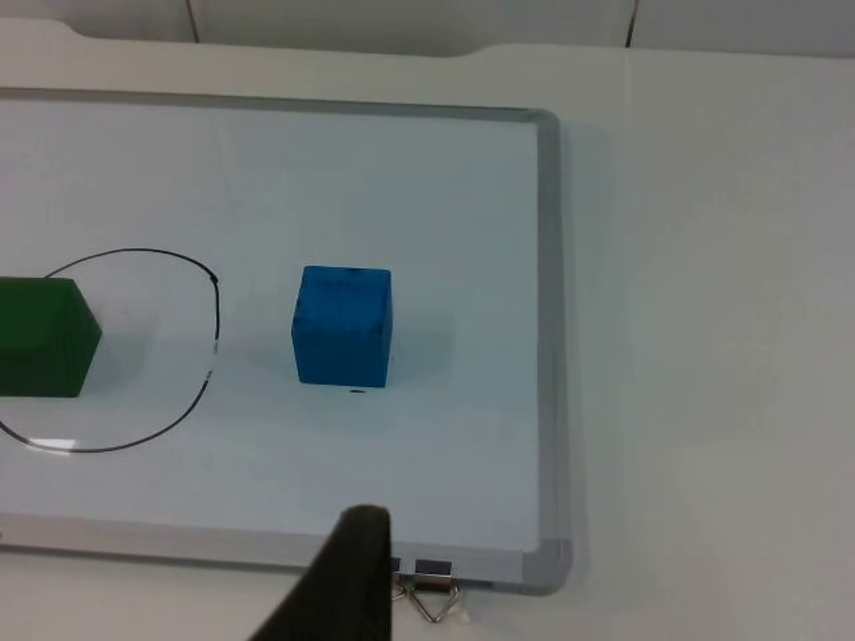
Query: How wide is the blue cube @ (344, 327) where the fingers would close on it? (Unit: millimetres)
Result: It's about 54 mm across.
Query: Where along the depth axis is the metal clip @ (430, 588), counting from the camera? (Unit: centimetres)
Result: Approximately 39.4 cm.
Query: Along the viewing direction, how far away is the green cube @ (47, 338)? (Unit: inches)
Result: Roughly 17.1 in from the viewpoint.
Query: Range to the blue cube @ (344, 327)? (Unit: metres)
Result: The camera is 0.431 m from the blue cube @ (344, 327).
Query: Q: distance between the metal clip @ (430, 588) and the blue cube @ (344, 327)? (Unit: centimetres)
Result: It's about 14.0 cm.
